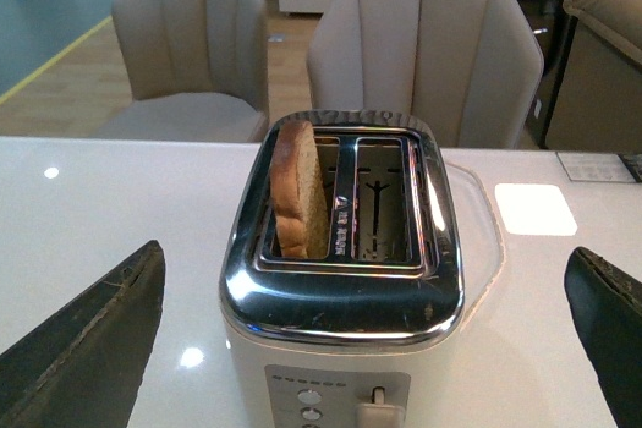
### How far apart are the fingertips and the lever?
a) 22.6 cm b) 15.8 cm
a

### How much more must the gripper move forward for its fingers to be level with the bread?
a) 86.7 cm b) 182.4 cm c) 41.2 cm d) 19.6 cm
d

### Is the gap between the fingertips and the toaster smaller than 9.7 cm?
a) Yes b) No
b

### aligned with the bread within 5 cm?
a) Yes b) No
b

